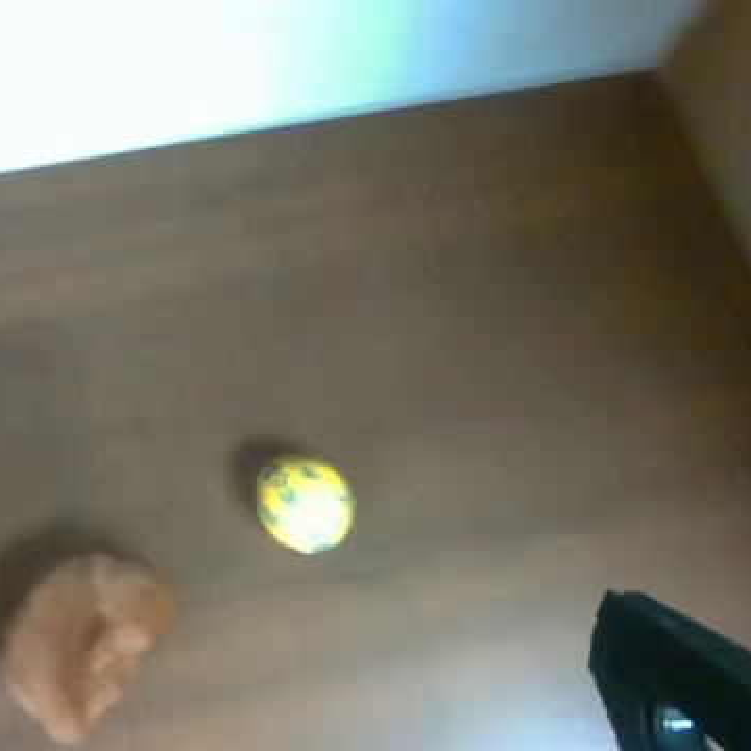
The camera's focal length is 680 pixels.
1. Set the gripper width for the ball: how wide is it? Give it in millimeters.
The ball has a width of 68 millimeters.
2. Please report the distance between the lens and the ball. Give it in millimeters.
Along the camera's viewing axis, the ball is 467 millimeters out.
